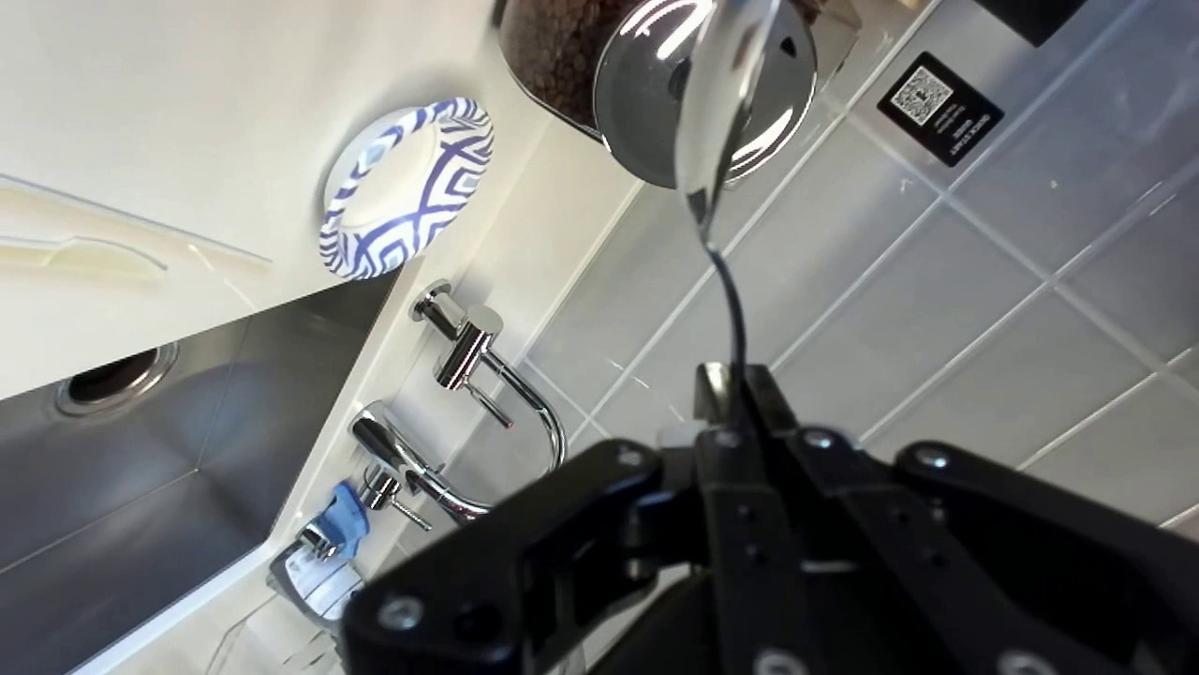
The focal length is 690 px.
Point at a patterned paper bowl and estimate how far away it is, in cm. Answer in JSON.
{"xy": [407, 193], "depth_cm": 52.1}
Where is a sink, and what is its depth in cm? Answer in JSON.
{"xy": [235, 422], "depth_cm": 92.1}
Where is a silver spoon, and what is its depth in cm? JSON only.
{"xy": [709, 141], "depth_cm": 14.6}
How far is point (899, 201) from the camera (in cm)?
55.7
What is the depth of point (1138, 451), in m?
0.547
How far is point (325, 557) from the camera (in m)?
0.966
